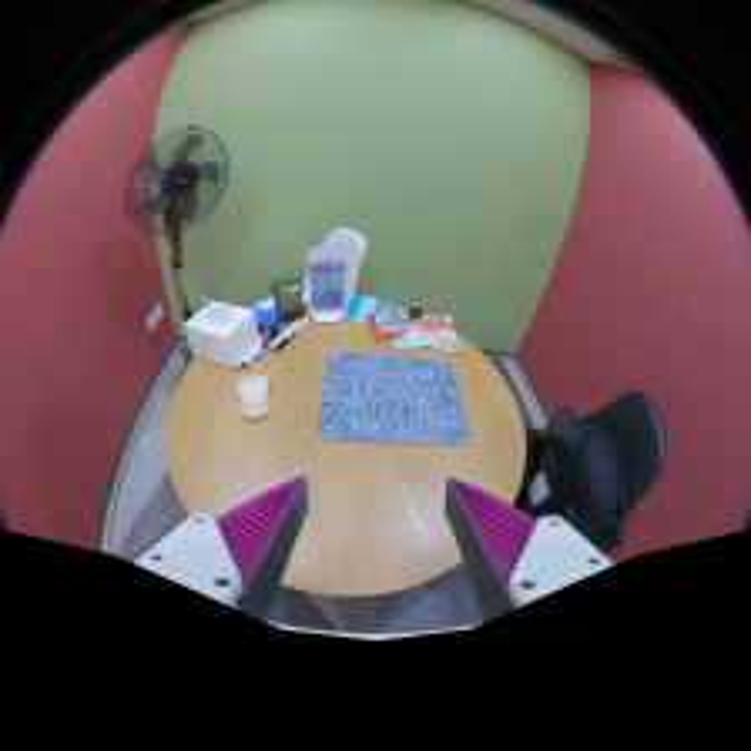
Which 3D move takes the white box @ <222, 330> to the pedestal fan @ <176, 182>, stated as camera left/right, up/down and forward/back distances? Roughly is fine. left by 0.36m, up by 0.57m and forward by 0.08m
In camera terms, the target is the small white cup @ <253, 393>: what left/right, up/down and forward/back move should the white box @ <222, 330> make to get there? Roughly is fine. right by 0.10m, down by 0.13m and back by 0.04m
